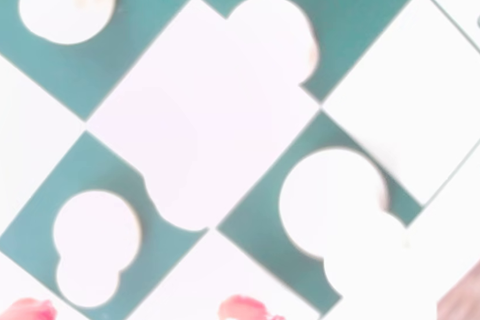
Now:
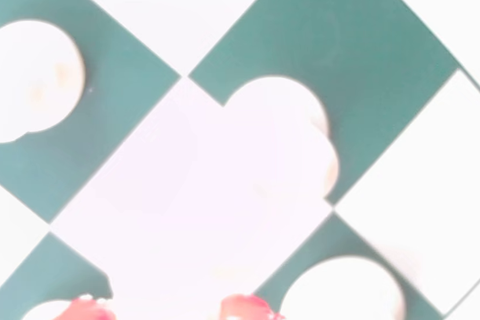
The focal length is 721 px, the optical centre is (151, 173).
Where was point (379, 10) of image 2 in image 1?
out of view
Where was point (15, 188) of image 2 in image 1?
[57, 92]
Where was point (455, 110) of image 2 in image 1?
[419, 23]
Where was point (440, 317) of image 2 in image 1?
[419, 207]
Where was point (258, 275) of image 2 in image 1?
[261, 165]
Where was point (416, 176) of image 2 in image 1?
[389, 80]
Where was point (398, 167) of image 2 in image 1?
[374, 71]
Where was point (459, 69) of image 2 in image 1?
out of view
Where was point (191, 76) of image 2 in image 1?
out of view
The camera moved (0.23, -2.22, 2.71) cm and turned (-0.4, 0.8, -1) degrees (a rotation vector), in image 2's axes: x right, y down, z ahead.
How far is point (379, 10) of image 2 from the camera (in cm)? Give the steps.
Match in image 1: out of view, so can't triangulate
Depth by eye ≈ 12.1 cm
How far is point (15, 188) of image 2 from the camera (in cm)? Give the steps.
Match in image 1: (57, 92)
Lens distortion: small
Corrected for the turn = (57, 92) rotated by (0.4, -0.8, 1) degrees = (48, 85)
Disparity in y = 85 - 188 = -103 px
Pixels from centre = 85 - 173 = -88 px
Depth = (focal length · move down - pixels from centre · move ahead) / disparity = (721 · (-2.22) - (-88) · 2.71) / (-103) = (-1600.62 - (-238.48)) / (-103) = -1362.14 / (-103) = 13.2 cm
